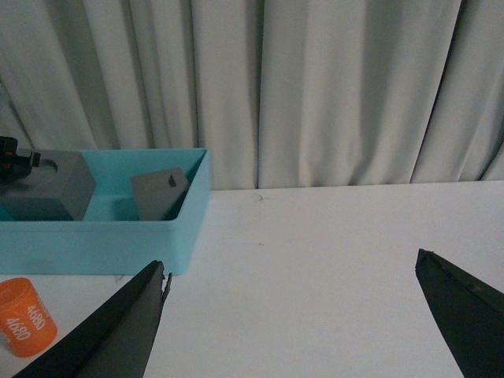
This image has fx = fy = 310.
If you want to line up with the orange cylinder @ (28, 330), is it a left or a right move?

Left, as far as I can tell.

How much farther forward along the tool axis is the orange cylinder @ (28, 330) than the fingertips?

139 millimeters more.

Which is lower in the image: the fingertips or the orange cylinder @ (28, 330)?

The orange cylinder @ (28, 330) is lower in the image.

